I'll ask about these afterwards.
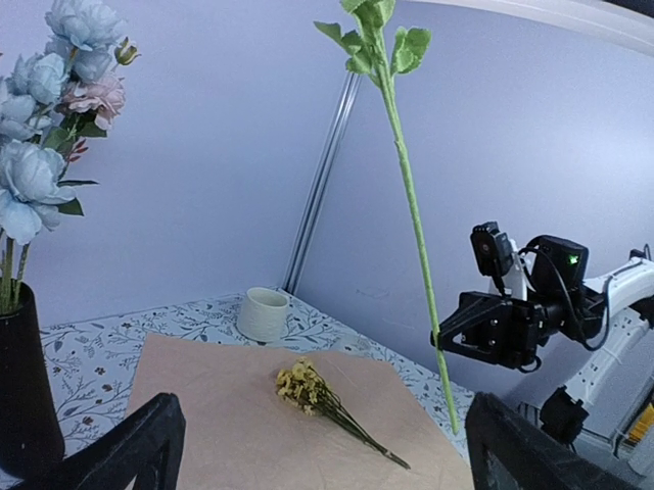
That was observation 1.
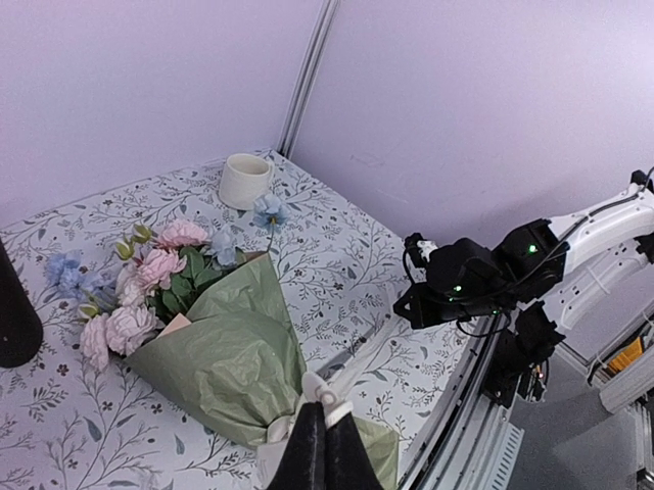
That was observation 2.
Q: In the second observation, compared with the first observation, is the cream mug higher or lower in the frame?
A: higher
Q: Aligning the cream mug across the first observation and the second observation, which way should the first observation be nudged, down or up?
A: up
